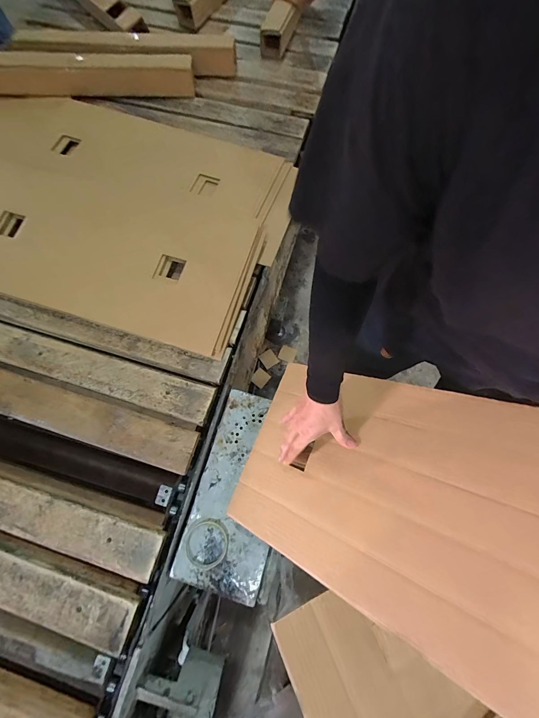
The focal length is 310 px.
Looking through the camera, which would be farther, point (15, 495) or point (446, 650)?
point (15, 495)

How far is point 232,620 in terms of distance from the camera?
1044 millimetres

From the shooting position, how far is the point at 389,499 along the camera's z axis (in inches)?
19.16

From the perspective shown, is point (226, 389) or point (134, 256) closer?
point (226, 389)

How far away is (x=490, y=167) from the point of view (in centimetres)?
16.3

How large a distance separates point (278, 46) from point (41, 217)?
0.998m

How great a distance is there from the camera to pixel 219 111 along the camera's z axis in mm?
1003

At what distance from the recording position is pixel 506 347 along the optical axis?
0.909 feet

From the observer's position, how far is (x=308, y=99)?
39.74 inches

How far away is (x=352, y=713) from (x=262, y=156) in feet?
3.998

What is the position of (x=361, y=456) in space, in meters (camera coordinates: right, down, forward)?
(0.159, 0.169, 0.534)

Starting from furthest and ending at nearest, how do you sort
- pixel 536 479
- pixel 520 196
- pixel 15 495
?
pixel 15 495
pixel 536 479
pixel 520 196

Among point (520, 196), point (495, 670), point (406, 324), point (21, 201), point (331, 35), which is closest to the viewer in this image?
point (520, 196)

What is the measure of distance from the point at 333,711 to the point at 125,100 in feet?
5.093

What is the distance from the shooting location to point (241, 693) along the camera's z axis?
96.0 centimetres

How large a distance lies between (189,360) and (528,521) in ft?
2.103

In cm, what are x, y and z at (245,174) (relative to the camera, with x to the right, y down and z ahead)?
(-6.9, -53.4, 88.6)

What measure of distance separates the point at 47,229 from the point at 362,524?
101.7 cm

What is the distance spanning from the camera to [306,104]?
100.1 centimetres

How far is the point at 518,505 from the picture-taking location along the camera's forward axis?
1.344ft

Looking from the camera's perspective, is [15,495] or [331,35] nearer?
[15,495]

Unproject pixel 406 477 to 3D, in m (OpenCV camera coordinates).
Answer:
(0.218, 0.189, 0.487)

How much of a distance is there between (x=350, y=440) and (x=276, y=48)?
4.424ft
